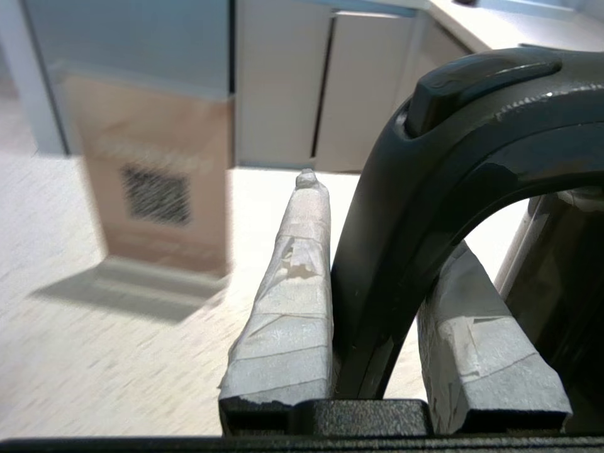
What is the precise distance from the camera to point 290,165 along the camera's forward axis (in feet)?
5.967

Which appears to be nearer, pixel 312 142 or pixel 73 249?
pixel 73 249

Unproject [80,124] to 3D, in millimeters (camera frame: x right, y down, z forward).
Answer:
(-141, -65, 269)

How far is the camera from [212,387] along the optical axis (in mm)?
266

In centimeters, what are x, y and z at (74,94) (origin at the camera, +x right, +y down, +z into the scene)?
(-14.0, -8.1, 25.8)

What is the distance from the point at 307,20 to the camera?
4.696 ft

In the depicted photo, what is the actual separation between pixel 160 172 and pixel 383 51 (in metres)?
1.438

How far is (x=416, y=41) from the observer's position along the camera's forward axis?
1.493 m

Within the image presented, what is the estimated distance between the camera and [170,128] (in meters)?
0.262

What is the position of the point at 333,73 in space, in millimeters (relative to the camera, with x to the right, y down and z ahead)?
(121, -591, 1557)

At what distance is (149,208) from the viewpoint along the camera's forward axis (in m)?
0.300

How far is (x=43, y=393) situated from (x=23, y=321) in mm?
61

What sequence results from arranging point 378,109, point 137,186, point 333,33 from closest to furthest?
point 137,186
point 333,33
point 378,109

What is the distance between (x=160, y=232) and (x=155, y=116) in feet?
0.299

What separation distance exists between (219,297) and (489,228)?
1.009 feet

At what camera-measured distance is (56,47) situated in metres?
1.406

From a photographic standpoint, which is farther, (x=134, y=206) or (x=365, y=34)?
(x=365, y=34)

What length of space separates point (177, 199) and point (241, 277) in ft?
0.288

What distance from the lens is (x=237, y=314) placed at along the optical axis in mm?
312

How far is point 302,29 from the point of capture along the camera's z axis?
1453 millimetres

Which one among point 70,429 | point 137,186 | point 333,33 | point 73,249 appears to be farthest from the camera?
point 333,33

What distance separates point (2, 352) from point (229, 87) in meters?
1.402

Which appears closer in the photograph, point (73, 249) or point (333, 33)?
point (73, 249)
